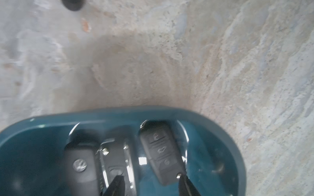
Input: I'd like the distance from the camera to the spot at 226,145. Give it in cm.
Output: About 7.9 centimeters.
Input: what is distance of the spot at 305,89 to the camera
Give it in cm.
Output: About 14.9 centimeters.
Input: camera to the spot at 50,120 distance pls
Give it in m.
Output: About 0.071 meters.
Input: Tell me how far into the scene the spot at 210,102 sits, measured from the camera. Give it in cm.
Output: About 14.4 centimeters.
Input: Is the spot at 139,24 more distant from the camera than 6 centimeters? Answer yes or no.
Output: Yes.
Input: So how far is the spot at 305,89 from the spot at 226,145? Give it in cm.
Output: About 14.0 centimeters.
